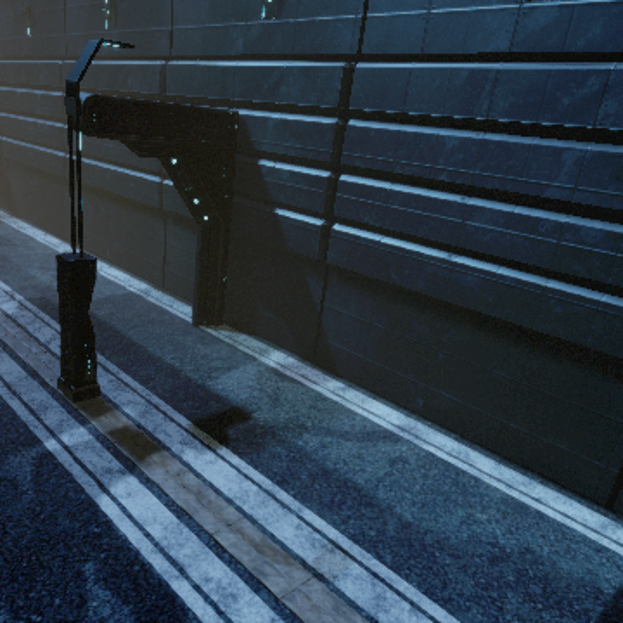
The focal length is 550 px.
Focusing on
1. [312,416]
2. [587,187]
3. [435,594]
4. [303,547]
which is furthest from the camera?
[312,416]

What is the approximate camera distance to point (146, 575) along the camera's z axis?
5868 mm

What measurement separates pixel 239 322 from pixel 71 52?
10881 mm

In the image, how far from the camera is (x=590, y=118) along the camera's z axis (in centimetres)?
777

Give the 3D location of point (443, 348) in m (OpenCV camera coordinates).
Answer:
(2.28, 0.70, 9.91)

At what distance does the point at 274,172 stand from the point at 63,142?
10.5m

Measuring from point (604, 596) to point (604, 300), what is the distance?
3.78 metres

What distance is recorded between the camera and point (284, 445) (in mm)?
8852

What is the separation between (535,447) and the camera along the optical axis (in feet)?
29.6

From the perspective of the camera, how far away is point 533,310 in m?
8.56

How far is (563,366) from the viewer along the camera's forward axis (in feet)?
28.2

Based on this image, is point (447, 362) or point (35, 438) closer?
point (35, 438)

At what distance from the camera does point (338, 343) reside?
1156 cm

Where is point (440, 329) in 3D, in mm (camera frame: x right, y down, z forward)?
(2215, 362, 9910)

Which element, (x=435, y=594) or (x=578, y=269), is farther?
(x=578, y=269)

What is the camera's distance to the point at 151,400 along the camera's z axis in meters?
9.63

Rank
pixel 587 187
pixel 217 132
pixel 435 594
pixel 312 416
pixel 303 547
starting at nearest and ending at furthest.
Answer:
pixel 435 594
pixel 303 547
pixel 587 187
pixel 312 416
pixel 217 132

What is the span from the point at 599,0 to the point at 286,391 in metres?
7.53

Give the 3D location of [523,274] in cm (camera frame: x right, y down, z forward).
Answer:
(314, -51, 867)

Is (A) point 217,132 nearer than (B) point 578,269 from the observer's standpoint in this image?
No

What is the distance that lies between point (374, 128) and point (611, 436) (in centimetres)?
620

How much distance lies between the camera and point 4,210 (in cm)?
2388

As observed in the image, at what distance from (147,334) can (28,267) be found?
640cm
